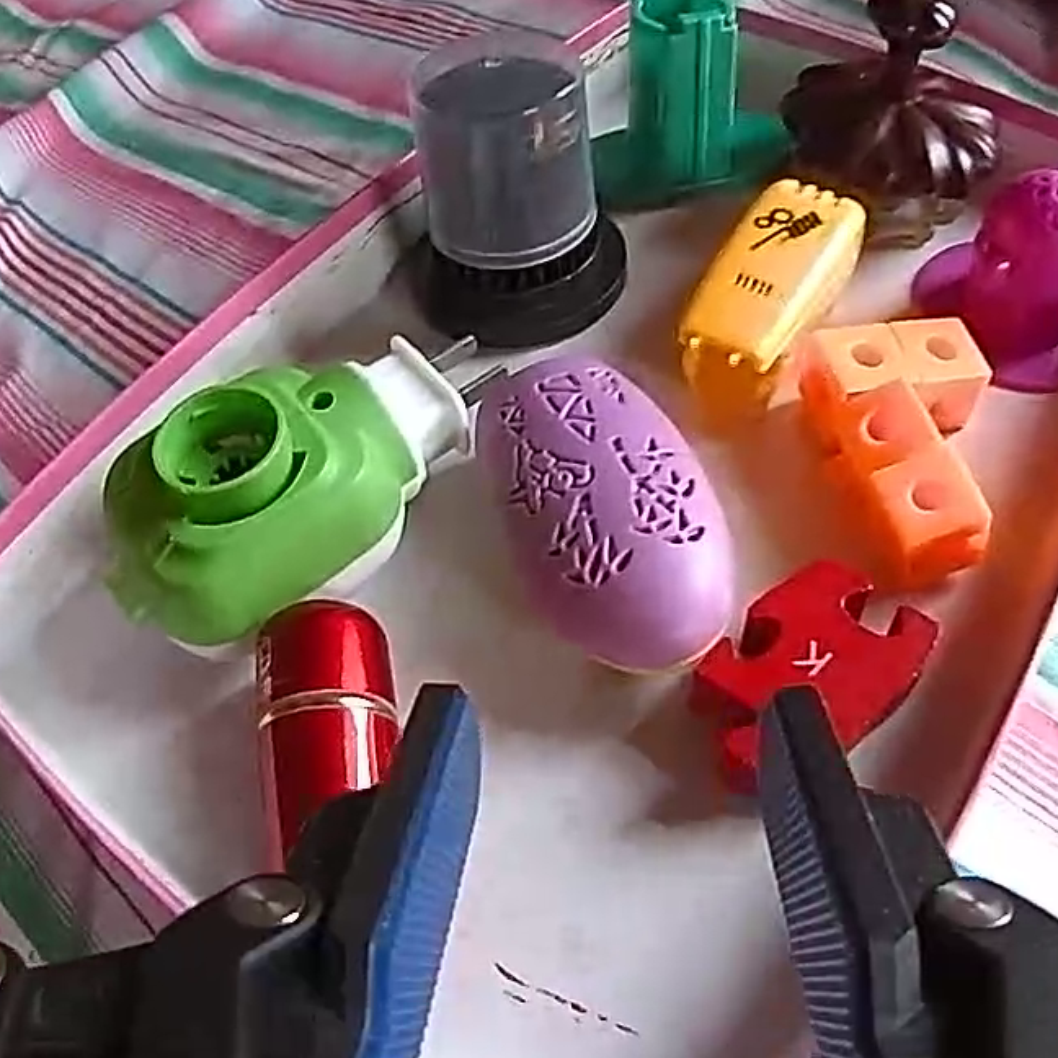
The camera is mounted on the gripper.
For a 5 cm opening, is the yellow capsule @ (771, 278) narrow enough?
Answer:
Yes.
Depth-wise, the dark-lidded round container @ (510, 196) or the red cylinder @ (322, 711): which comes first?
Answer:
The red cylinder.
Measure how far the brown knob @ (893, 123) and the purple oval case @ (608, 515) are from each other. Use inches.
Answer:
About 5.7 in.
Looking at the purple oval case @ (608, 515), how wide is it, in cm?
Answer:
About 4.1 cm.
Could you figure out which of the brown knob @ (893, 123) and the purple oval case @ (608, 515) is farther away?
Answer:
The brown knob.
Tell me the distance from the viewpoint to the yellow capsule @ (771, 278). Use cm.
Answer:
About 22.5 cm.
